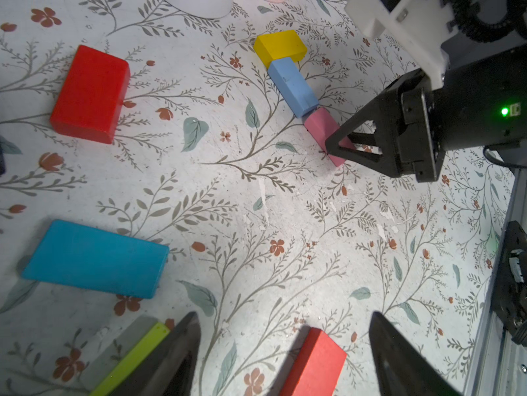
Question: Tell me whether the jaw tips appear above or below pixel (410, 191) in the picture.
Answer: below

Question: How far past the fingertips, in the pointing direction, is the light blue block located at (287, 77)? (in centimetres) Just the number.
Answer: 20.6

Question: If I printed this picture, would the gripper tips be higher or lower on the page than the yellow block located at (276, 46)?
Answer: lower

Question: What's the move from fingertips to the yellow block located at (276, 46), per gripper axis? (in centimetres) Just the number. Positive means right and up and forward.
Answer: [-0.8, 11.8, 23.0]

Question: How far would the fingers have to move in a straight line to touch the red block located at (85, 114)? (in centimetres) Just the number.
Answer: 16.8

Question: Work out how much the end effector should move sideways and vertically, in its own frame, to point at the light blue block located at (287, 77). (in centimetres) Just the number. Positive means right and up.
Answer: [0.4, 8.8]

